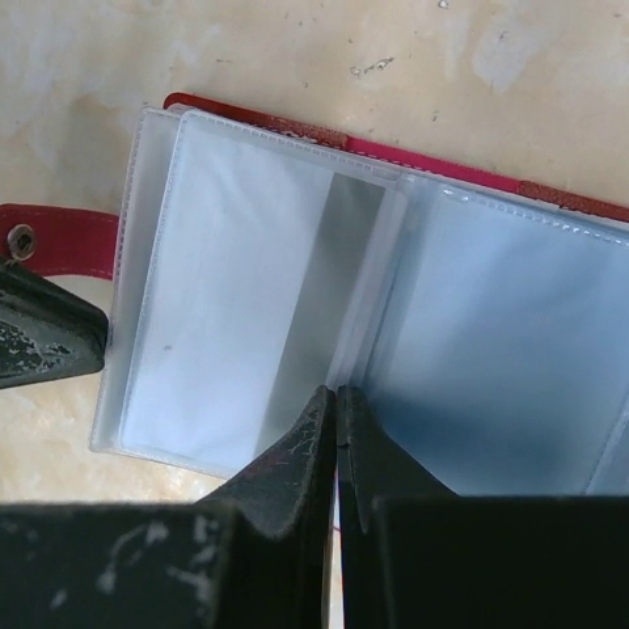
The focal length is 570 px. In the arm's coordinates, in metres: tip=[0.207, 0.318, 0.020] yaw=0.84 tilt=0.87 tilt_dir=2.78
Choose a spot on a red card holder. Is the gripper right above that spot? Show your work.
Red card holder: pixel (75, 232)
Where the gripper would land: (353, 390)
Offset right in the picture ≈ -0.078 m
Offset up in the picture ≈ 0.044 m
Picture right, in the arm's axes = (cos(yaw), sin(yaw)) = (cos(0.84), sin(0.84)) = (0.667, 0.745)
Picture up, in the arm's axes = (-sin(yaw), cos(yaw)) = (-0.745, 0.667)
Move = offset right * picture right + offset up * picture up = -0.078 * (0.667, 0.745) + 0.044 * (-0.745, 0.667) = (-0.085, -0.029) m
New position = tip + move = (0.207, 0.318) + (-0.085, -0.029) = (0.122, 0.289) m
Length of the move = sqrt((-0.085)^2 + (-0.029)^2) = 0.090 m
Lined up (within 0.02 m)? 0.090 >= 0.02, so no
